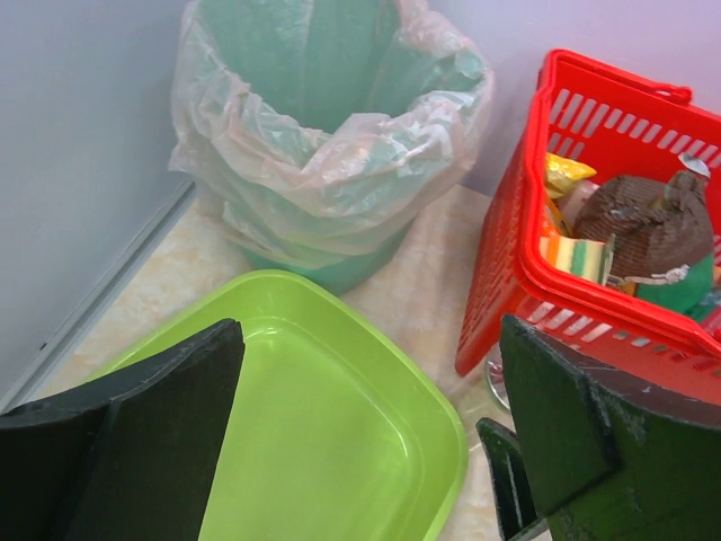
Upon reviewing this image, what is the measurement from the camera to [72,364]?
0.43 metres

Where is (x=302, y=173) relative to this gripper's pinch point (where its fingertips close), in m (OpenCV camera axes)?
(-0.039, -0.078, 0.116)

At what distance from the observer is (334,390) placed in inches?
17.92

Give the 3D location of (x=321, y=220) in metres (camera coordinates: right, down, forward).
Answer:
(-0.031, -0.036, 0.309)

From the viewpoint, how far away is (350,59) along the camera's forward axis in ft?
1.46

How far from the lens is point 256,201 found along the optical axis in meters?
0.34

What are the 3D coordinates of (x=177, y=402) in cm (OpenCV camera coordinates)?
(-4.3, 3.0, 10.0)

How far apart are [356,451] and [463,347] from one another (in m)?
0.15

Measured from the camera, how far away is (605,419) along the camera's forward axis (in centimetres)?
8.1

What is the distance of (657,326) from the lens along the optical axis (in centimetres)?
28.7

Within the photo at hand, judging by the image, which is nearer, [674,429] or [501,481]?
[674,429]

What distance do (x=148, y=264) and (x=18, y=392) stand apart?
175 mm

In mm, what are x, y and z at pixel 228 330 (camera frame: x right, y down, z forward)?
(-42, 18, 134)

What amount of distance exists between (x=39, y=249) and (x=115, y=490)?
1.427 feet

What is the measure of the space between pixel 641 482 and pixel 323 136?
0.833 feet

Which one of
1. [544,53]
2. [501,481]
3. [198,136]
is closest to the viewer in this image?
[501,481]

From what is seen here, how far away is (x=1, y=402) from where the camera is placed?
1.396ft

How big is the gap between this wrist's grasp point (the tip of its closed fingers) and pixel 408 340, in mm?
369

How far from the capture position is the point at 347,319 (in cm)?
42.6

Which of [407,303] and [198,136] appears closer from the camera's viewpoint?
[198,136]

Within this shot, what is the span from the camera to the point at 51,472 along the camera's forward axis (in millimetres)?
61

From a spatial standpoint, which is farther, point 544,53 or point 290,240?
point 544,53

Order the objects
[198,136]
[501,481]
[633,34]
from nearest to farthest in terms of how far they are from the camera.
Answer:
[501,481] < [198,136] < [633,34]

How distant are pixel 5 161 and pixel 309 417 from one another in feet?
1.11

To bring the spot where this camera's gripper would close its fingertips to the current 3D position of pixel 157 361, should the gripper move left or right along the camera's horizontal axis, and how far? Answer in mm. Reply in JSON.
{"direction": "left", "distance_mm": 50}

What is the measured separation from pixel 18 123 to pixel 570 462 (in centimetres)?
43.2

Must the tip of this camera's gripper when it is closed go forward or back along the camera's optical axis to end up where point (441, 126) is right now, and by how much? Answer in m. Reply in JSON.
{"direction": "forward", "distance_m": 0.153}
